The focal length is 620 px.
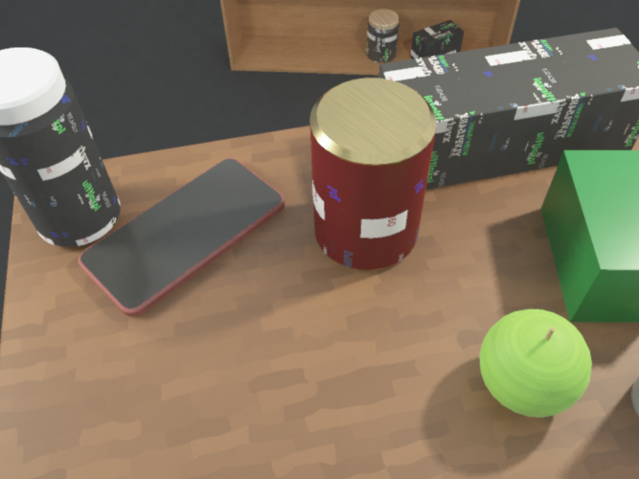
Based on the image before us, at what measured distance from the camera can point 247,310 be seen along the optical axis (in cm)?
41.0

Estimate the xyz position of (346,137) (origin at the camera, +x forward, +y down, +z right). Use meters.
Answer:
(0.350, -0.057, 0.015)

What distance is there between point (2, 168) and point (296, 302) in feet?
0.656

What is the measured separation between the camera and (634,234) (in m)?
0.368

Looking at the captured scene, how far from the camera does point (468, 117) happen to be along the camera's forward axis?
422 millimetres

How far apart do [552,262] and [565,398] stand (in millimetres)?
126

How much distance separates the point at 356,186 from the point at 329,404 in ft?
0.427

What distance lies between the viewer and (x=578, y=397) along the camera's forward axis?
33.3 cm

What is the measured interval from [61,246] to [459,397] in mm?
291

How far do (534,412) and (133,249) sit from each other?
0.911 feet

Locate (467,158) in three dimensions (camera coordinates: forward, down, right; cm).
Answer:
(45.5, -5.9, 10.8)

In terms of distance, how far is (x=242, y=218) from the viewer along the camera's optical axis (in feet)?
1.470

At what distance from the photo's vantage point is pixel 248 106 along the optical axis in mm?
1588

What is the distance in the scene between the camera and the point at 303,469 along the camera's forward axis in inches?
13.63

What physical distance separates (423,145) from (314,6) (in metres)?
1.450

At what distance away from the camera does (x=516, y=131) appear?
17.48 inches

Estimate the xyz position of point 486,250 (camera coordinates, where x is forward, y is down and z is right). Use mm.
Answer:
(437, 8, 117)

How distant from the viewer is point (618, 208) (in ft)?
1.249
